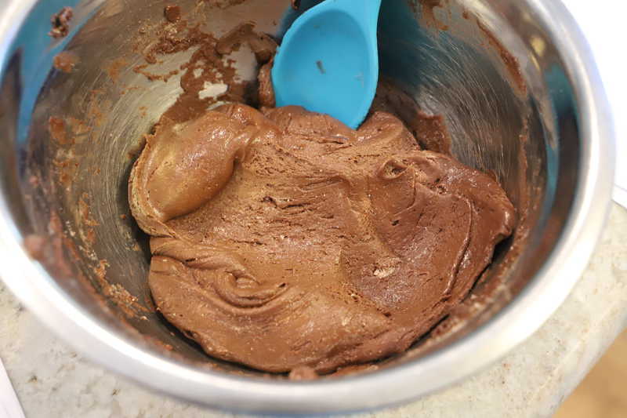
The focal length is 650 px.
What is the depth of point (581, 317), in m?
0.284
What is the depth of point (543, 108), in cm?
24.8
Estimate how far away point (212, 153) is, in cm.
28.6
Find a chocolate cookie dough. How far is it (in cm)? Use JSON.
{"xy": [308, 233], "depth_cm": 28.8}
